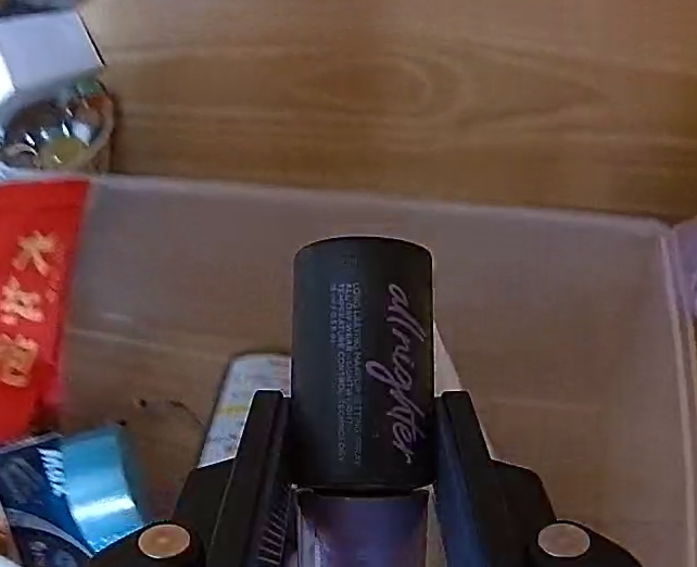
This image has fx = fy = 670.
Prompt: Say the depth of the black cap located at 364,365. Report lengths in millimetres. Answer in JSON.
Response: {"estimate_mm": 110}

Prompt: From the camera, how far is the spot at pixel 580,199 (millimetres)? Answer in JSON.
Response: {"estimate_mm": 303}

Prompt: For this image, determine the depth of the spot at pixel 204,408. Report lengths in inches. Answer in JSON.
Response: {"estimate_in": 9.4}

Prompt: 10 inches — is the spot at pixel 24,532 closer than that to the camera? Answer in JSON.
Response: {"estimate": true}

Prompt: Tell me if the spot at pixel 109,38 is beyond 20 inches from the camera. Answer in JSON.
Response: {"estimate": false}

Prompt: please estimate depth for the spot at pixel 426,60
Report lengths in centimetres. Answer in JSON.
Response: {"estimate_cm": 27.8}

